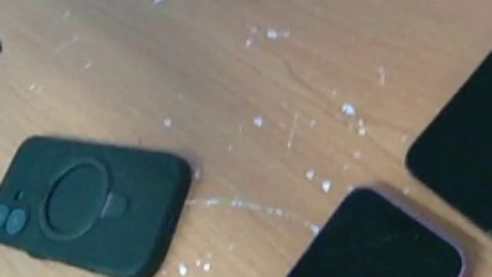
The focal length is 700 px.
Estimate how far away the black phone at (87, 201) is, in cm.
42.6
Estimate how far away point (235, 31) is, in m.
0.45
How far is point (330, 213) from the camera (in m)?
0.35
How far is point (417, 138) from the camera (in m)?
0.34
